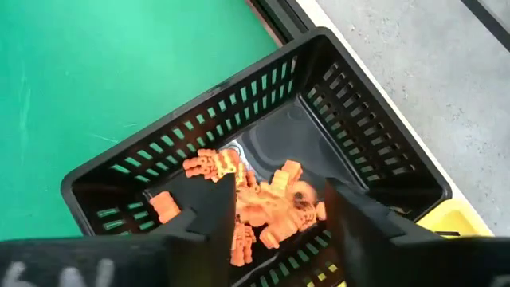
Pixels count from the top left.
(1) How far ahead of the fingertips, along the approach axis, is the dark basket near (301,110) in centimeters? Just the number.
Solution: 9.2
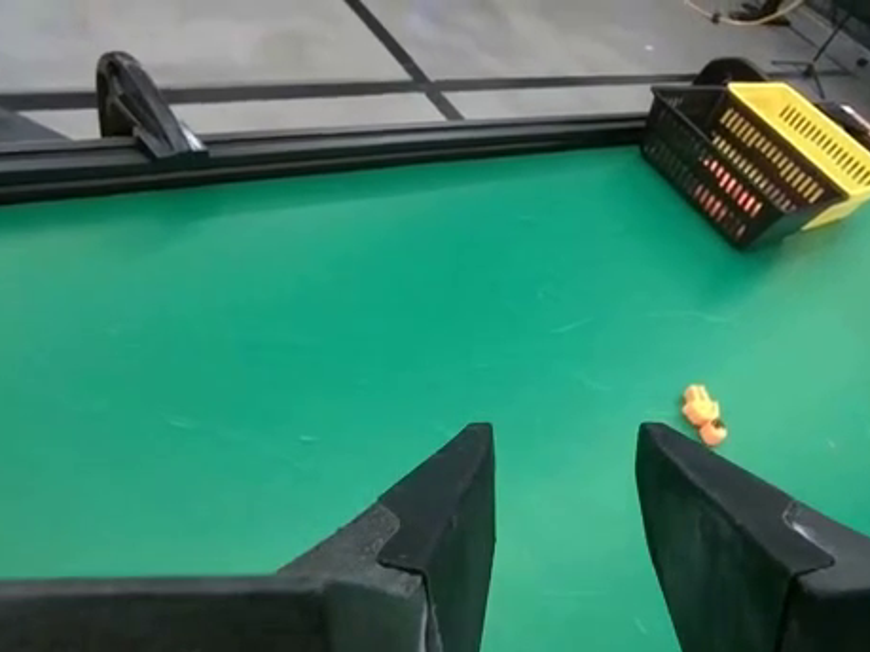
(2) How far ahead of the fingertips, along the approach axis, is the black basket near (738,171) in centimeters? Just the number.
Solution: 37.8
